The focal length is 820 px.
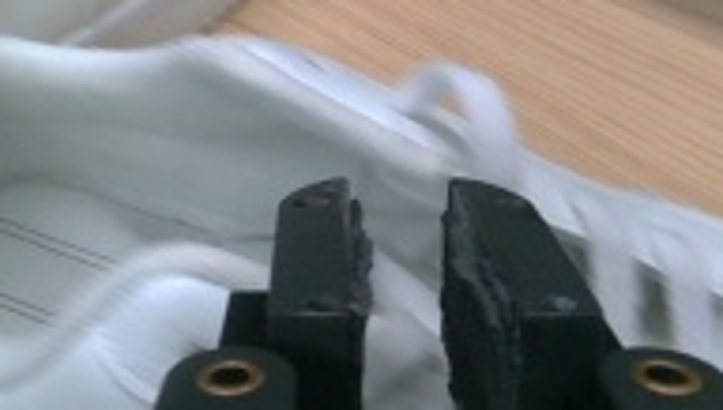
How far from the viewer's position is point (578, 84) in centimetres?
24.6

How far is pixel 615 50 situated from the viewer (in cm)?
25.0

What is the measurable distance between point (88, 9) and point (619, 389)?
208mm

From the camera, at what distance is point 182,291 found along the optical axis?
0.383 feet

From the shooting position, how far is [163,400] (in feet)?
0.22

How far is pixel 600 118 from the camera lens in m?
0.24

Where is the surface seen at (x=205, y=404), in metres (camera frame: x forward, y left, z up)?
(0.068, 0.013, -0.017)

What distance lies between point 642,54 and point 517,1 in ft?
0.14

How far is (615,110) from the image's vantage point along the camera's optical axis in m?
0.24

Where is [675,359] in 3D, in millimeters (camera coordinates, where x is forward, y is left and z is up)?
(76, -29, -14)

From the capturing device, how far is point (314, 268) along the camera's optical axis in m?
0.09

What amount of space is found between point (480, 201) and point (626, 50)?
16.7 cm

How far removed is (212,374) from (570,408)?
0.03 m

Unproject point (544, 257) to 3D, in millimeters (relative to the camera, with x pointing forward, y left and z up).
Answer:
(87, -19, -6)

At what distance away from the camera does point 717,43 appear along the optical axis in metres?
0.25

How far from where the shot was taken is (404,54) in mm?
260
